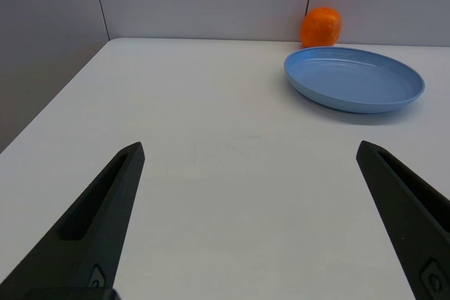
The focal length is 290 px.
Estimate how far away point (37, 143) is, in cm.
31.8
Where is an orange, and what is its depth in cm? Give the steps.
Location: (321, 25)
Endpoints: (301, 27), (341, 27)
Size in the image = 341 - 301 = 40 px
Real size ≈ 7.0 cm
Depth = focal length · real size / size in the image = 290 · 7.0 / 40 = 50.8 cm
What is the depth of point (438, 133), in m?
0.350
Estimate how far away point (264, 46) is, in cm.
56.7
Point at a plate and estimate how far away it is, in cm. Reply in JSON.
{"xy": [355, 80], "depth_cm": 44.7}
